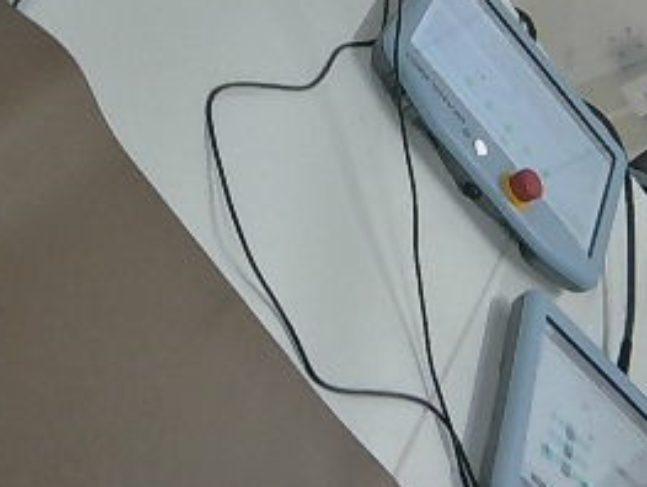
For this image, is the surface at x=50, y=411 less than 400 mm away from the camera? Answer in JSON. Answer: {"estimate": false}
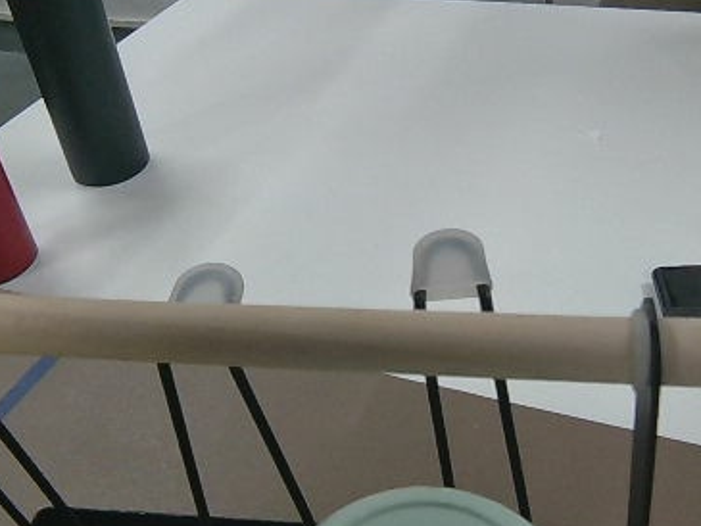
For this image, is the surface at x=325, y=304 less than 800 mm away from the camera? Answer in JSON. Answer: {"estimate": true}
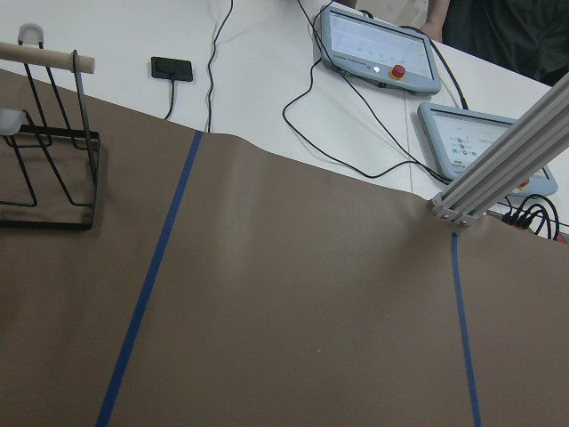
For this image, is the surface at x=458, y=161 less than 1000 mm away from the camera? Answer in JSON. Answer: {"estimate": true}
